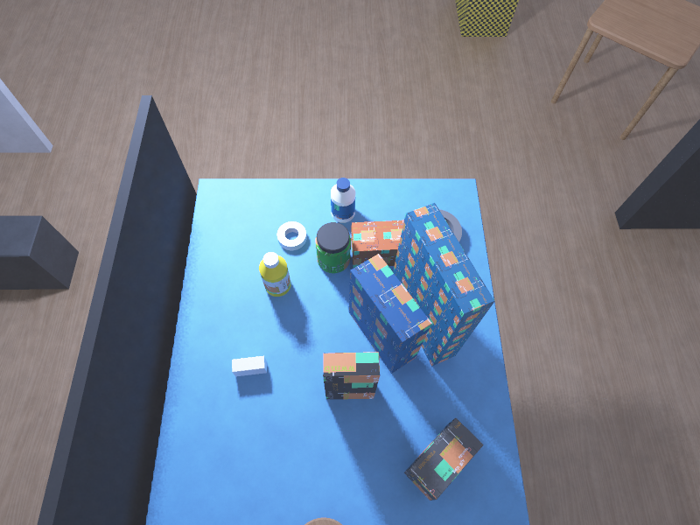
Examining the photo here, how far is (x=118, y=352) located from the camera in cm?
83.2

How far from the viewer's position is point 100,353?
76.9 cm

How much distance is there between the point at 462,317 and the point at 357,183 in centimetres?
55.8

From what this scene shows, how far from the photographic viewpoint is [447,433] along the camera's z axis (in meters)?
0.88

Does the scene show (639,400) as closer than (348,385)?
No

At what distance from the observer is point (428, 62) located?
8.672 feet

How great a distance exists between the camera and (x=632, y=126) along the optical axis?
7.664 feet

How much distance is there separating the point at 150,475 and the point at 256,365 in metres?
0.30

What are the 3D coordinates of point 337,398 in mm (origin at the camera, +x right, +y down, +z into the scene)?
(-25, 267, 967)

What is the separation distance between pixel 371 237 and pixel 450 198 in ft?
0.87

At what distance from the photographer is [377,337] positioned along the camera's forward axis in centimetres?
94.7

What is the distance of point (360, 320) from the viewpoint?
1.00 meters

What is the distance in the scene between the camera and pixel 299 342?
1.03 m

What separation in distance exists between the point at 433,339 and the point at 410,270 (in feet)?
0.45

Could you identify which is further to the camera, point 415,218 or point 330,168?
point 330,168

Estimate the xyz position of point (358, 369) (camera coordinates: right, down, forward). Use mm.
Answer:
(14, 178, 816)

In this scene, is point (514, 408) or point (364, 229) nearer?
point (364, 229)
